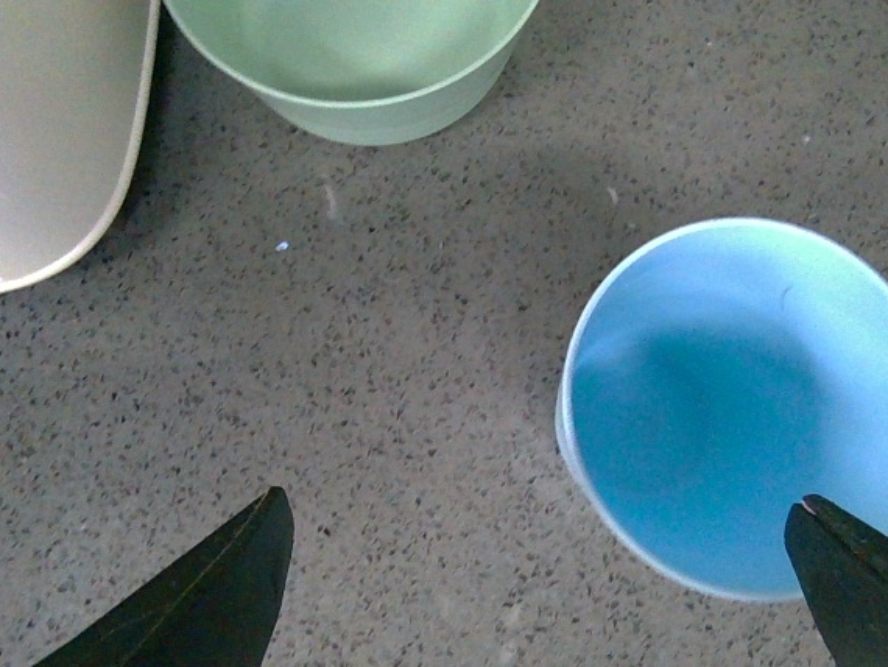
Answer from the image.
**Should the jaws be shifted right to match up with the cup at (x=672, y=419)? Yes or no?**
Yes.

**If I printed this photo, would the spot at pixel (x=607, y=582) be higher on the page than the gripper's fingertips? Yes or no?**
No.

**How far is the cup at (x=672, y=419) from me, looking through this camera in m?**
0.204

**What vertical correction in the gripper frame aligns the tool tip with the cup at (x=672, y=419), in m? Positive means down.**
0.043

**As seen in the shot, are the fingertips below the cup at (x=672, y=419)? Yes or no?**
Yes.

